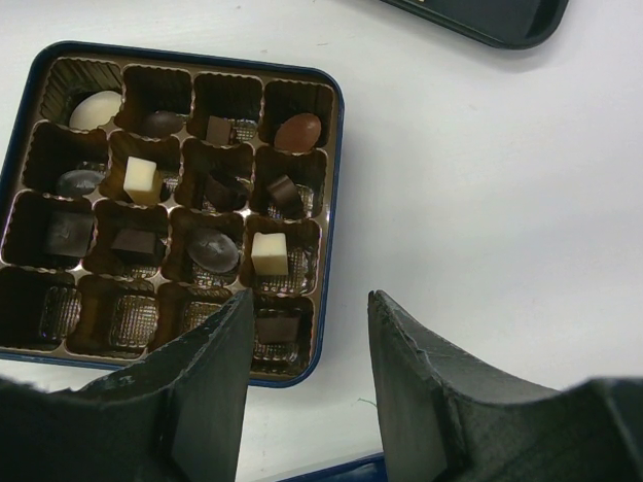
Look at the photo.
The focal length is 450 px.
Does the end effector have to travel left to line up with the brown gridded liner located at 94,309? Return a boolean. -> True
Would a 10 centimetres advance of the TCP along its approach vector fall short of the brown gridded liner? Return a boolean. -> False
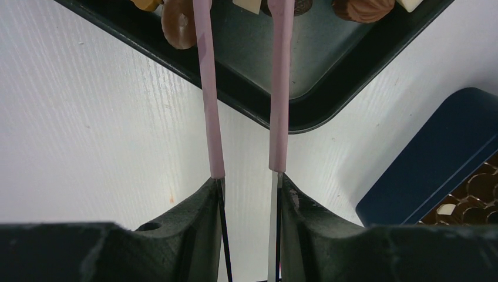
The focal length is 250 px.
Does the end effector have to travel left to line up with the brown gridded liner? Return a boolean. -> False
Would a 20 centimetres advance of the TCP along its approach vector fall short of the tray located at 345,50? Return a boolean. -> False
